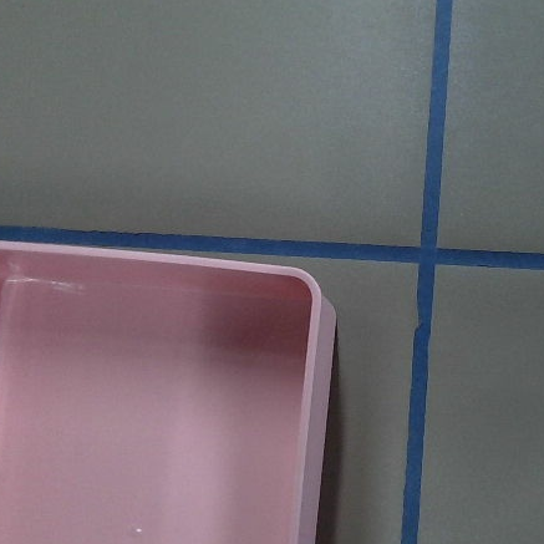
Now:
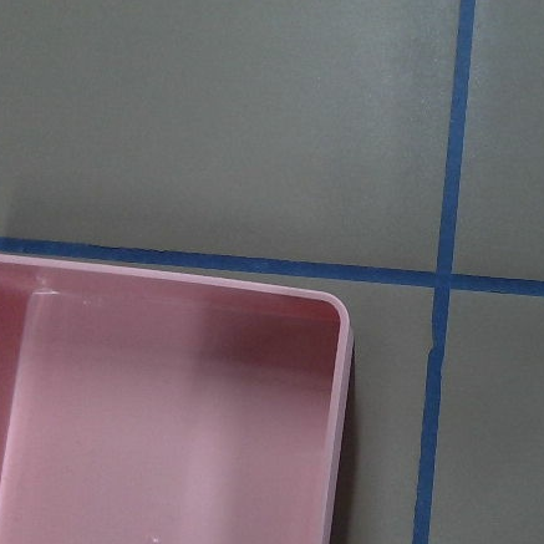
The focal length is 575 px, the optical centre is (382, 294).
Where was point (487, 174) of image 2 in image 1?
[471, 143]
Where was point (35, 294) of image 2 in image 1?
[8, 281]
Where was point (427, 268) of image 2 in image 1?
[411, 243]
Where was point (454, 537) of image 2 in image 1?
[445, 520]
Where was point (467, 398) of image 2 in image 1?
[455, 377]
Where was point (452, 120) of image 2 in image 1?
[433, 87]
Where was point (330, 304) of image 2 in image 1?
[301, 280]
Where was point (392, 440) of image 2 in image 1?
[379, 422]
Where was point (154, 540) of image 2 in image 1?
[138, 530]
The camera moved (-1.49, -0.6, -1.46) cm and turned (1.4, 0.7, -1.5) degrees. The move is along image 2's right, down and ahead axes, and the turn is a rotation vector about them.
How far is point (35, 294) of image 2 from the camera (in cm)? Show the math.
Match in image 1: (8, 281)
Lens distortion: small
Corrected for the turn = (8, 281) rotated by (-1.4, -0.7, 1.5) degrees = (-2, 285)
Parallax in x = -2 − 35 = -37 px
Pixels from centre = -2 − 382 = -384 px
Depth = (focal length × move right − pixels from centre × move ahead) / parallax = (575 × (-1.49) − (-384) × (-1.46)) / (-37) = (-856.75 − 560.64) / (-37) = -1417.39 / (-37) = 38.3 cm
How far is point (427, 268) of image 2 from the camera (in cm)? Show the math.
Match in image 1: (411, 243)
Lens distortion: small
Corrected for the turn = (411, 243) rotated by (-1.4, -0.7, 1.5) degrees = (405, 258)
Parallax in x = 405 − 427 = -22 px
Pixels from centre = 405 − 382 = 23 px
Depth = (focal length × move right − pixels from centre × move ahead) / parallax = (575 × (-1.49) − 23 × (-1.46)) / (-22) = (-856.75 − (-33.58)) / (-22) = -823.17 / (-22) = 37.4 cm
